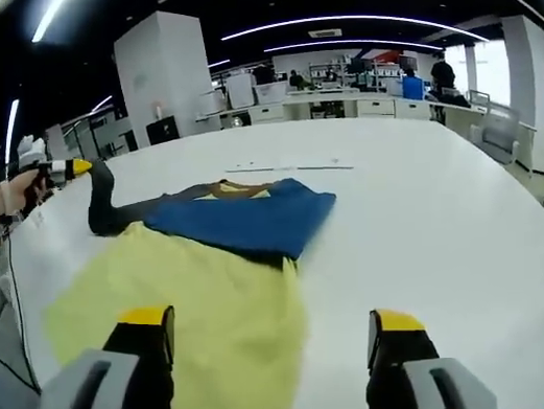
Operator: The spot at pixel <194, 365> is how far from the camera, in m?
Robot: Roughly 0.134 m.
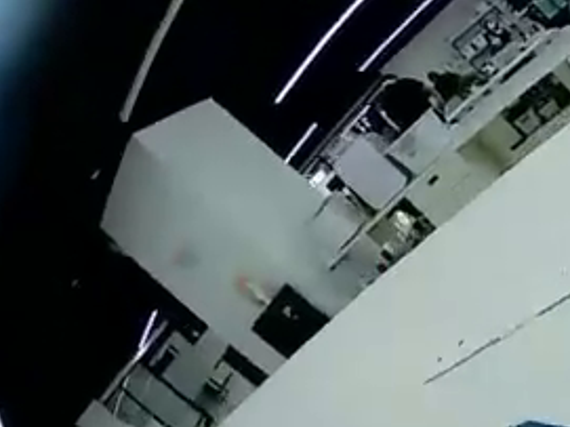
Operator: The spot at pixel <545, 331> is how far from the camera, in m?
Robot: Roughly 0.358 m.
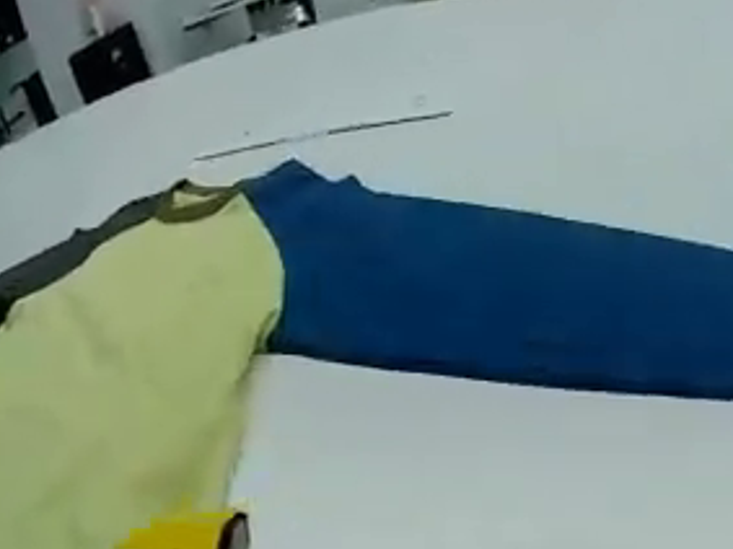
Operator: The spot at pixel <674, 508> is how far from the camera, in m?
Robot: Roughly 0.153 m.
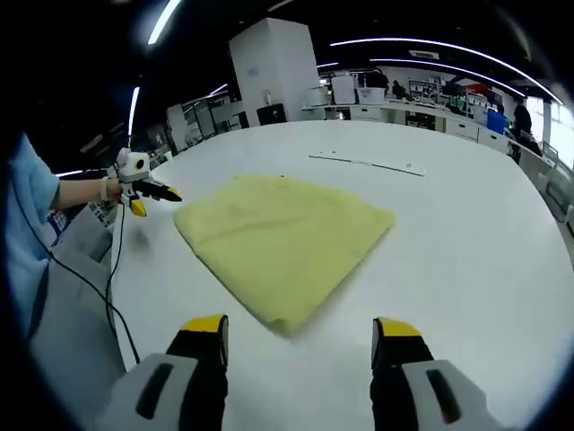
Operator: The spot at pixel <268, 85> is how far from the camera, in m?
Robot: Roughly 2.188 m.
